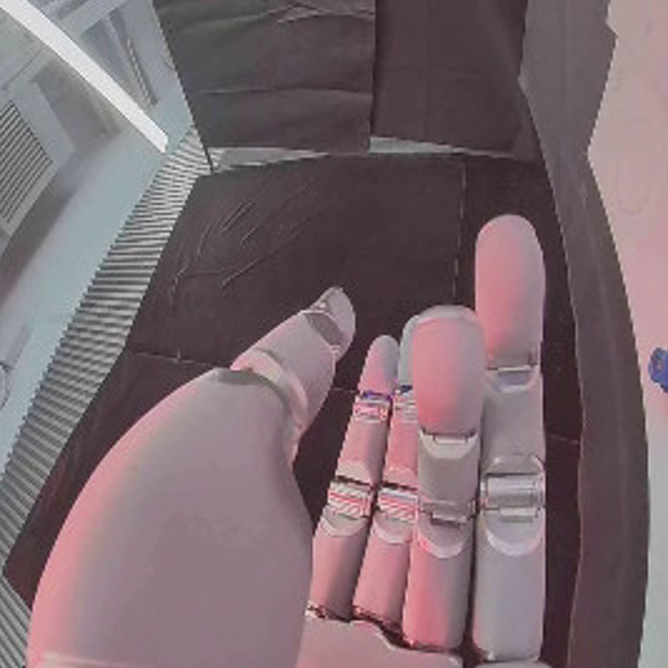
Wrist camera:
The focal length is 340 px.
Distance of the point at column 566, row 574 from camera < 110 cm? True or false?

true

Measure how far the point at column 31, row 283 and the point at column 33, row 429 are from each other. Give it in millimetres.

936

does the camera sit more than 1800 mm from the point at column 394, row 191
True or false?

false

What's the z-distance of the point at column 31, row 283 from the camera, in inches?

59.0

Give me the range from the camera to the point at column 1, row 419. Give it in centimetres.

104.5

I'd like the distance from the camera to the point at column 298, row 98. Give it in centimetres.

120.1

